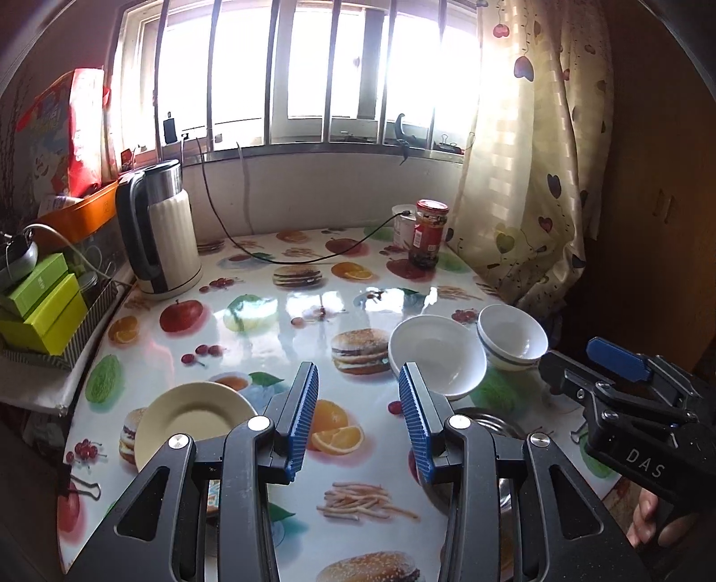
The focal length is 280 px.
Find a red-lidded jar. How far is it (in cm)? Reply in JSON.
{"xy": [431, 217], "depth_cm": 49.6}
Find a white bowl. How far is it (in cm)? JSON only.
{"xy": [448, 354], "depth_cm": 29.9}
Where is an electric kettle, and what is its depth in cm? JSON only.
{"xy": [152, 203], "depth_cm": 33.5}
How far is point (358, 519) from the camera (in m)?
0.195
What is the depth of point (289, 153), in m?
0.566
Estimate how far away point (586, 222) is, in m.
0.691
